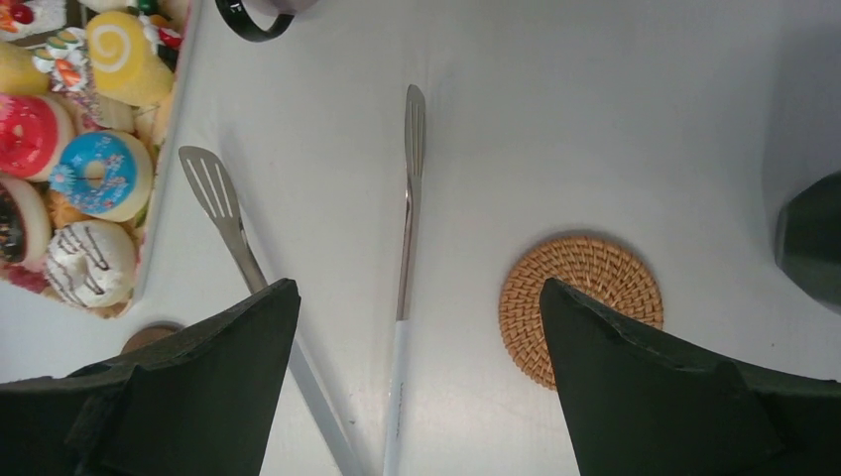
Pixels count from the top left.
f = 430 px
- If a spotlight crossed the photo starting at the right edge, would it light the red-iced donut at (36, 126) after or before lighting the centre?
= after
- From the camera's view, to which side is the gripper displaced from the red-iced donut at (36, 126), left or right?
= right
